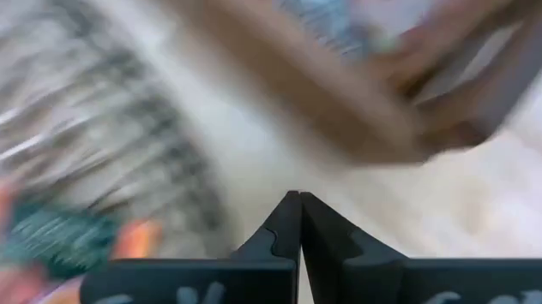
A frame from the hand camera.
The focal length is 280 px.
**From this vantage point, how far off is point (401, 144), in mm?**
Relative to the camera, point (401, 144) sits at a depth of 115 mm.

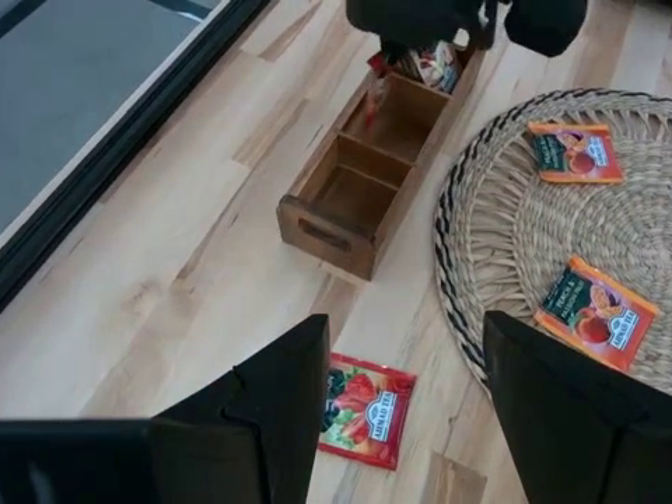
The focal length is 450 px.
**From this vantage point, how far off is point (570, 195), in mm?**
Relative to the camera, point (570, 195) sits at a depth of 376 mm.

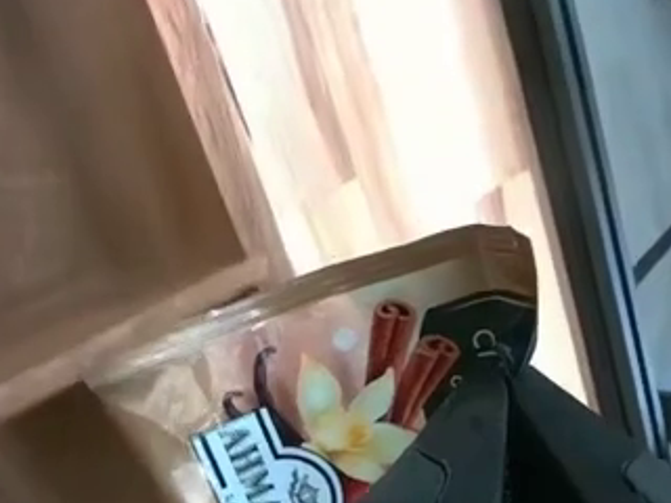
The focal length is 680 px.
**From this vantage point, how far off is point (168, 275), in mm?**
Relative to the camera, point (168, 275) sits at a depth of 118 mm.

